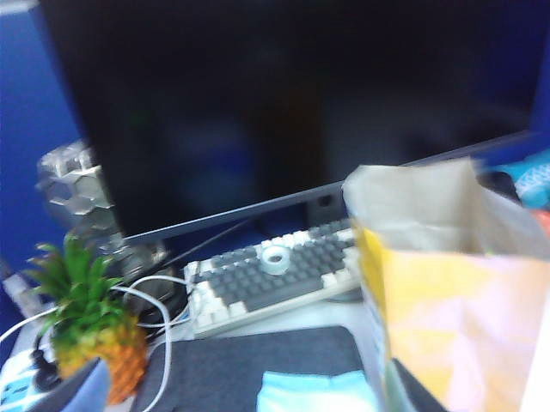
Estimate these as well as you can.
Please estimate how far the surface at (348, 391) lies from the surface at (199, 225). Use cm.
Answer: 26.3
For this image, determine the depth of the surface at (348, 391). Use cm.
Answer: 40.0
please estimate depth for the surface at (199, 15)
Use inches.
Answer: 15.3
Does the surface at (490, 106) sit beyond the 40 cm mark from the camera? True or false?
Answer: True
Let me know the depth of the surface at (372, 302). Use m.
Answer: 0.328
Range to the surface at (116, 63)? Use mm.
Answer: 387
